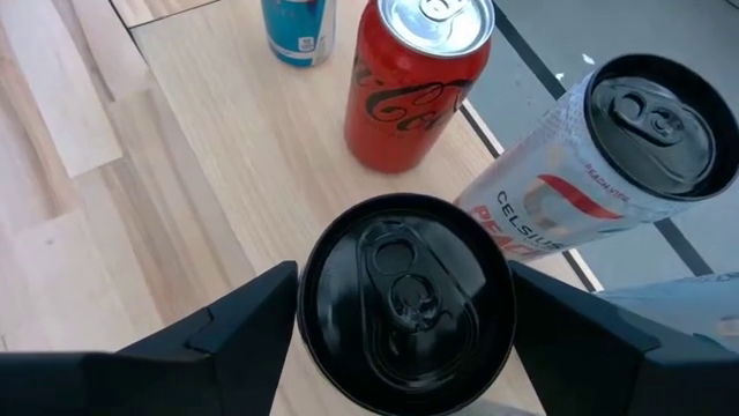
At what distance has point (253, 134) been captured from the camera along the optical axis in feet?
0.878

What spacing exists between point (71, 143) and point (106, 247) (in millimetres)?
94

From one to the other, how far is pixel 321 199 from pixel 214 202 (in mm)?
96

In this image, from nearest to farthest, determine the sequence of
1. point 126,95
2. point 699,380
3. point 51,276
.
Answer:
point 699,380 → point 51,276 → point 126,95

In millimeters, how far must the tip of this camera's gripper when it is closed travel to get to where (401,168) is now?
157

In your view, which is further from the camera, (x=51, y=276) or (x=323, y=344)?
(x=51, y=276)

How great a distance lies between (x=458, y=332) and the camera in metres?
0.091

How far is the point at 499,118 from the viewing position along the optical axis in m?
1.377

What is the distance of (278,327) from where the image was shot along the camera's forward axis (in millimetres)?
89

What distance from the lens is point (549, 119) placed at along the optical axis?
0.140 meters

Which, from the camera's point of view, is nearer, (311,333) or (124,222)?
(311,333)

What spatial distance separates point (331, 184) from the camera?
26.3cm

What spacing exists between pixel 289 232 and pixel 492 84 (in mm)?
1379

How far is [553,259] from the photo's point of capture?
273 mm

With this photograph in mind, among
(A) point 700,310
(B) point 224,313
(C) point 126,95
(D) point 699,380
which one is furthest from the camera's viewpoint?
(C) point 126,95

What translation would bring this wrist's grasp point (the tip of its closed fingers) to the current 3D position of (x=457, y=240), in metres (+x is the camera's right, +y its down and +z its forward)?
(0.014, -0.010, -0.011)

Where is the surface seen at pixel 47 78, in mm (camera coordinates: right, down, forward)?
(-265, -110, 308)

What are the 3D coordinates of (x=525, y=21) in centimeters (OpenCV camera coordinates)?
(66.9, -78.9, 154.6)

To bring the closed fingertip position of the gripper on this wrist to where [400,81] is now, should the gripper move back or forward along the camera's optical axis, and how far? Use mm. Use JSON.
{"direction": "forward", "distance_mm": 61}

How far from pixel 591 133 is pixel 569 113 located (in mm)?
12

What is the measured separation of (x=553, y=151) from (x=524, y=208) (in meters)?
0.030

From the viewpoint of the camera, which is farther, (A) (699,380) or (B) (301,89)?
(B) (301,89)

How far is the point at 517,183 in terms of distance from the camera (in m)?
0.156

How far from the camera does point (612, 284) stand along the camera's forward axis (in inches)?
48.31

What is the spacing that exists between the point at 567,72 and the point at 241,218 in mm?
1630

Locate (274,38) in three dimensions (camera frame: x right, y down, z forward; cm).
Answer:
(-6.7, -12.4, 26.9)

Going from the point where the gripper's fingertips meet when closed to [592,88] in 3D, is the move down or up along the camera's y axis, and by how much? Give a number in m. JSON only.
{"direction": "up", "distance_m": 0.059}
